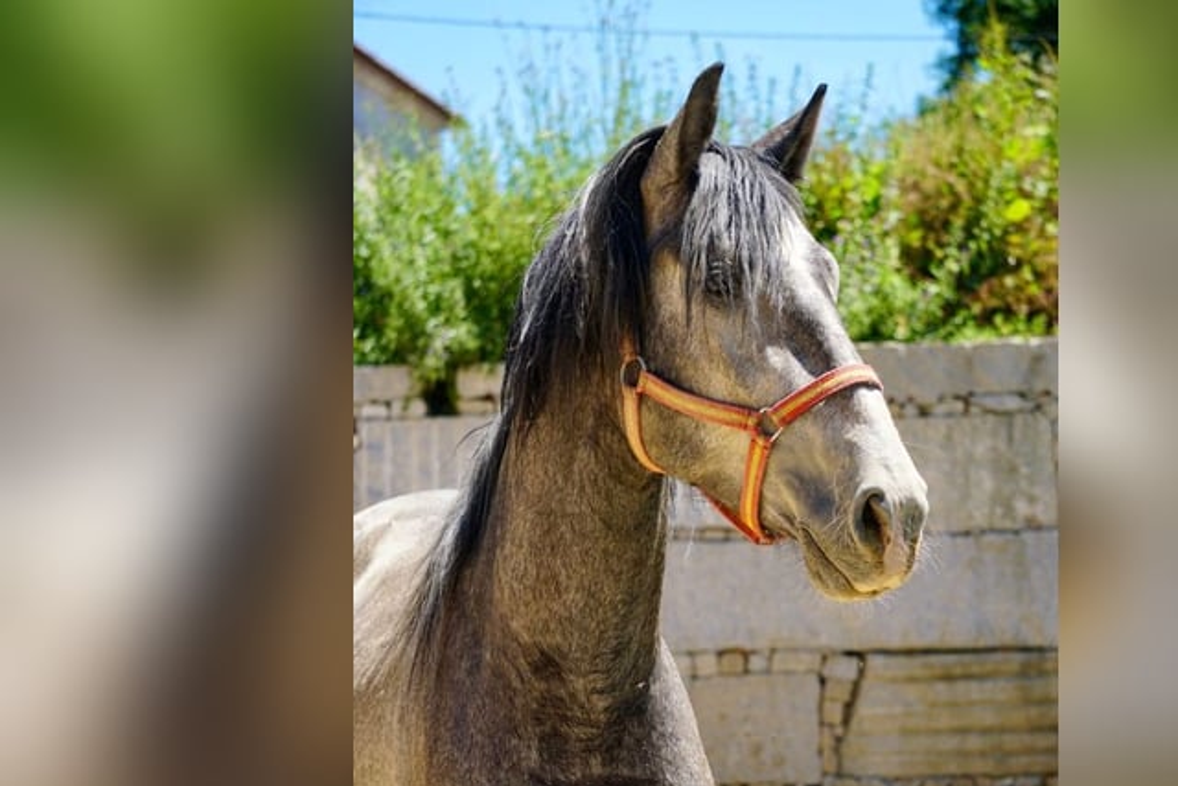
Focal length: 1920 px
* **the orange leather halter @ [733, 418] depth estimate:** 238.4 cm
